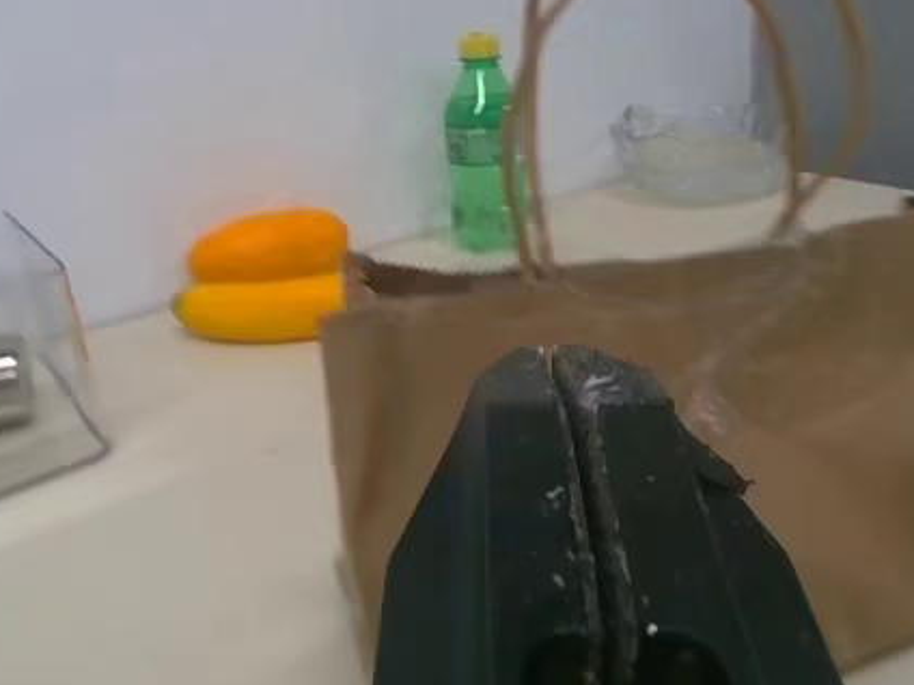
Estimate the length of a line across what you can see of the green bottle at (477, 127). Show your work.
Actual size ≈ 16.1 cm
Endpoints: (475, 33), (481, 250)
Size in the image = √((481 − 475)² + (250 − 33)²) = 217 px
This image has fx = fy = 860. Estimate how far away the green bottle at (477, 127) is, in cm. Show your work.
Depth = focal length × actual size / size in the image = 860 × 16.1 / 217 = 63.8 cm
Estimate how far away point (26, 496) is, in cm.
38.0
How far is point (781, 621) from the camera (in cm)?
6.0
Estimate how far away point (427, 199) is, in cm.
70.9
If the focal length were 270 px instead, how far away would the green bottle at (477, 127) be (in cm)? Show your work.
Depth = focal length × actual size / size in the image = 270 × 16.1 / 217 = 20.0 cm
